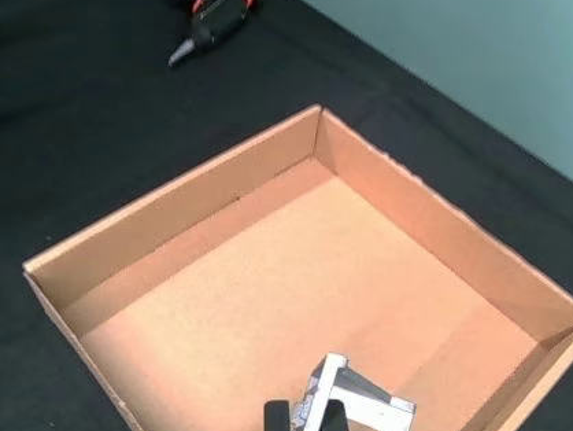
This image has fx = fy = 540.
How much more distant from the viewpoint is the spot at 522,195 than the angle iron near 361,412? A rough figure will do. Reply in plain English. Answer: It's 22 centimetres deeper.
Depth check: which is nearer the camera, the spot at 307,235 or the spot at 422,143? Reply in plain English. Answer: Looks like the spot at 307,235.
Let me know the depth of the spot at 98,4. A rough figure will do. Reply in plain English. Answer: Its depth is about 46 centimetres.
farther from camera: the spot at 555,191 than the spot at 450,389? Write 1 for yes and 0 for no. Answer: 1
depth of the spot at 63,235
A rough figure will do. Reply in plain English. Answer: Maybe 31 centimetres.
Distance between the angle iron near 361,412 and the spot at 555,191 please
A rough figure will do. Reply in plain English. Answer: Around 29 centimetres.
